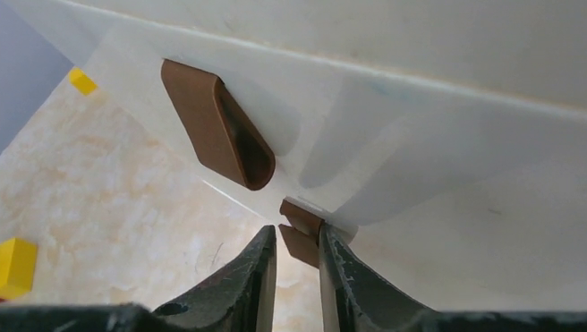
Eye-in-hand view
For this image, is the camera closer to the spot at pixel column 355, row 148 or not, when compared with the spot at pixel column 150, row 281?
yes

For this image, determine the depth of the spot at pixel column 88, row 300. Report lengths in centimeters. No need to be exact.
34 cm

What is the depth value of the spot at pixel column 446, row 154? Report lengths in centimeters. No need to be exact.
6 cm

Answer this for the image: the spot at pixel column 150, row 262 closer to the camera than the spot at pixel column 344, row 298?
no

